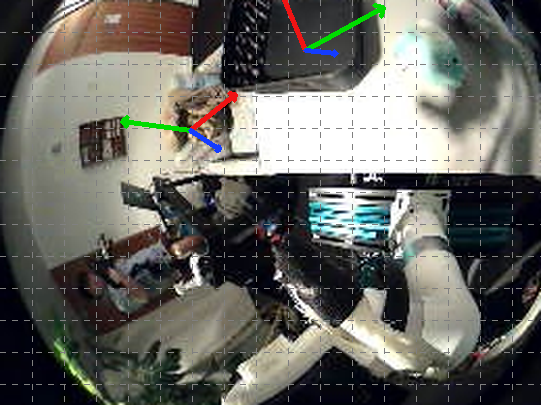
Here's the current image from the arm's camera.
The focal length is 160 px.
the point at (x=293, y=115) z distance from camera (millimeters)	344
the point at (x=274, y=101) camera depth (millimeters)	361
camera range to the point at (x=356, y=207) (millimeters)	369
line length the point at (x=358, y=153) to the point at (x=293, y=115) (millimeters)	180
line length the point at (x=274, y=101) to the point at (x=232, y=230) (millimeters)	640
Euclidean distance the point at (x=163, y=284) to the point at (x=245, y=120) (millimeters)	1334
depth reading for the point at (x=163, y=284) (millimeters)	1018
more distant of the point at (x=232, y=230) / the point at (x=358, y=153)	point at (x=232, y=230)
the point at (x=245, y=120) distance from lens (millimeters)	875
